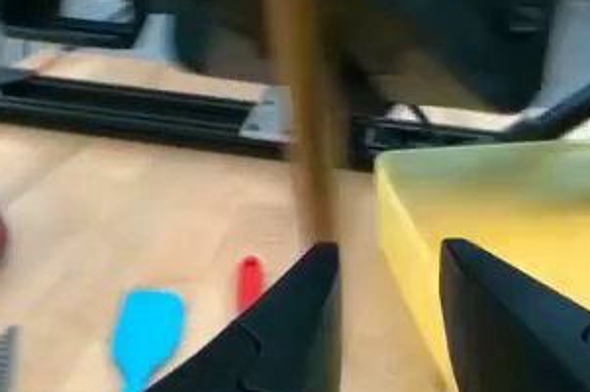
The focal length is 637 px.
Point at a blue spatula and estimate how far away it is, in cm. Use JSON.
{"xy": [147, 332], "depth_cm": 38.4}
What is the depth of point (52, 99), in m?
0.615
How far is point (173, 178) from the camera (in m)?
0.538
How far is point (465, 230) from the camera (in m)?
0.499
